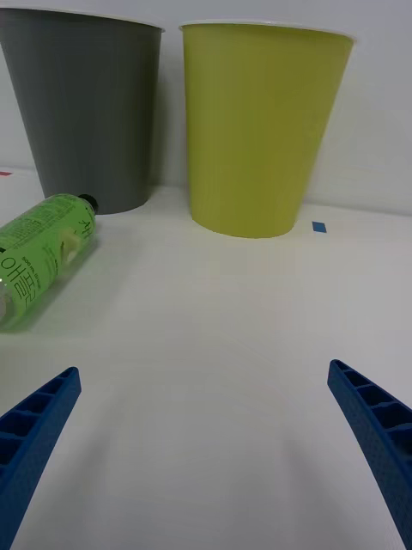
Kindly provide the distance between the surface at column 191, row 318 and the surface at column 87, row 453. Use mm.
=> Somewhere around 138mm.
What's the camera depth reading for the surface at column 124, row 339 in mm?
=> Somewhere near 269mm.
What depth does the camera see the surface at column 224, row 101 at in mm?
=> That's 359mm.
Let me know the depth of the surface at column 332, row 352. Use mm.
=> Somewhere near 274mm.
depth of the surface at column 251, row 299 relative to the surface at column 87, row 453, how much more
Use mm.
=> Roughly 141mm farther from the camera.
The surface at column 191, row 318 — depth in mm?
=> Estimated at 298mm.
